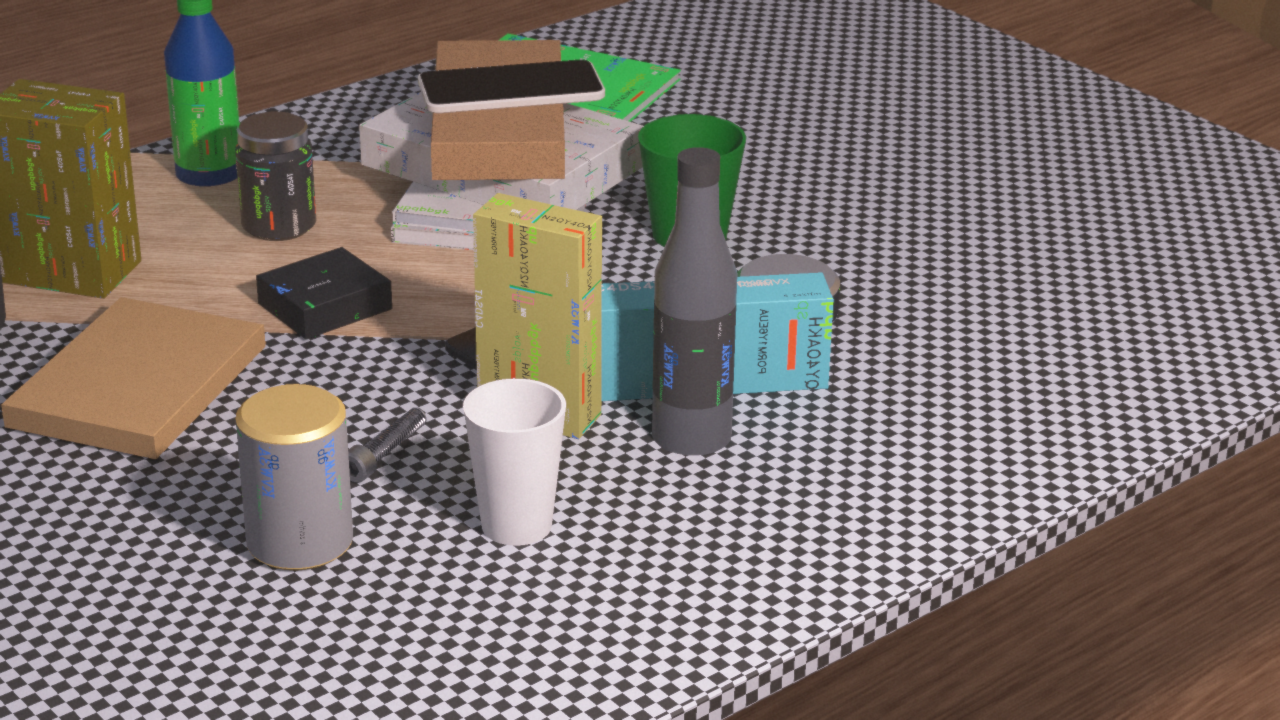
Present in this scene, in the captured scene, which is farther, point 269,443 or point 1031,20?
point 1031,20

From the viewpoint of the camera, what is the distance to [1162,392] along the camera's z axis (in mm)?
1892

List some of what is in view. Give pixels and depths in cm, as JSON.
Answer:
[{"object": "phone", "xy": [510, 86], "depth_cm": 210.0}, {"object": "jar", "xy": [275, 176], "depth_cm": 204.9}]

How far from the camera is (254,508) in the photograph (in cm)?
165.5

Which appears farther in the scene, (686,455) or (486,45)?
(486,45)

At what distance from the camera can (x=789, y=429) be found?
6.034ft

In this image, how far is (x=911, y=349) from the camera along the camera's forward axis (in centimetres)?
194.5

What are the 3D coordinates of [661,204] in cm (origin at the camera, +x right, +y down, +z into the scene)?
(1.8, -13.2, 206.3)

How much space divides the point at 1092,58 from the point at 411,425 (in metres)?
2.709

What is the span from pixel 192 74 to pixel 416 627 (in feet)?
2.297

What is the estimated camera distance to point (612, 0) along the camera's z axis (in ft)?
14.696

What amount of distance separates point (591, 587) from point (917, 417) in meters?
0.332

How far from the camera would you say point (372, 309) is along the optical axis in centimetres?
197.2

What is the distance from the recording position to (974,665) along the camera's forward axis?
2.774m

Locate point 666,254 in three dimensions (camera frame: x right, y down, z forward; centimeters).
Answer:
(1.9, -7.6, 174.5)

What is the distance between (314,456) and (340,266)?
38.9 cm

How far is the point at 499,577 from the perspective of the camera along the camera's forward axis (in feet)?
5.480
